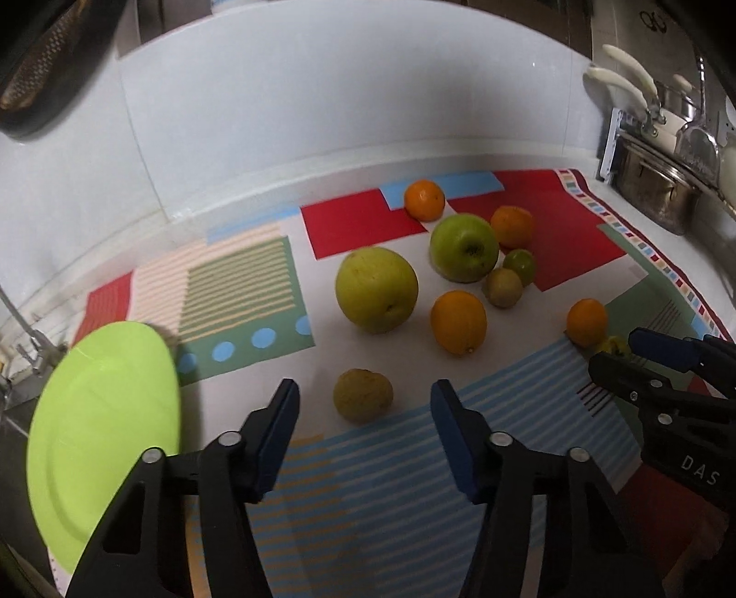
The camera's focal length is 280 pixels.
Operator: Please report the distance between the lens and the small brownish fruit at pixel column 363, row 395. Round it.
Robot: Measured from the camera, the small brownish fruit at pixel column 363, row 395 is 5in away.
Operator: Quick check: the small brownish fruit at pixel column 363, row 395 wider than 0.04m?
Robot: no
